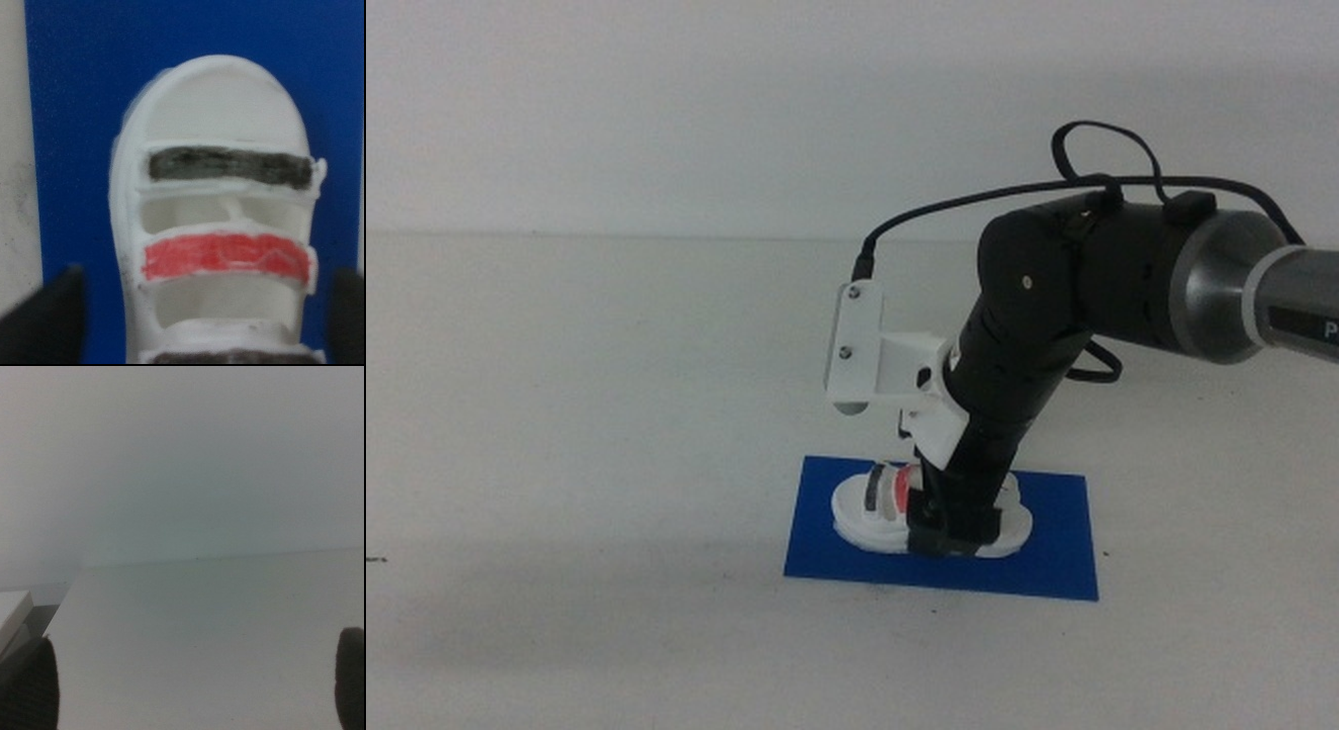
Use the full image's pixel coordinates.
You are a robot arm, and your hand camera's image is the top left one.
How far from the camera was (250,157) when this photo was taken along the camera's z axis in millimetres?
112

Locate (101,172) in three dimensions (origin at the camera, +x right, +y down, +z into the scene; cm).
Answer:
(-2.4, -0.3, 13.5)

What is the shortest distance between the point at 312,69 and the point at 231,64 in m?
0.028

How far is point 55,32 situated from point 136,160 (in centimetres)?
4.9

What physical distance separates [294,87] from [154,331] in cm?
8.1

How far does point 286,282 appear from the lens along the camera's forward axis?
10.9 cm

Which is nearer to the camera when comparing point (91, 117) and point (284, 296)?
point (284, 296)

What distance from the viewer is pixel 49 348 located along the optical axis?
94mm

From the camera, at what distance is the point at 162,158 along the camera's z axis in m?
0.109

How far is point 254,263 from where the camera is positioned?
0.105 m

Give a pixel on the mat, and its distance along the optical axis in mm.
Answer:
[70, 120], 133 mm

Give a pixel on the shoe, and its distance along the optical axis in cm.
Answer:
(211, 111), 11.9 cm

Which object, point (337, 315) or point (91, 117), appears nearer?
point (337, 315)

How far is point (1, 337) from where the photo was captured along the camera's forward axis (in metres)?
0.083

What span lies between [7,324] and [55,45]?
0.080m

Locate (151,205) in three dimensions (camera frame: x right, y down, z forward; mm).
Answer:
(-8, 6, 114)

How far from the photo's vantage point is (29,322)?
0.289ft

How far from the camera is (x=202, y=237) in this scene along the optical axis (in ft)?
0.343
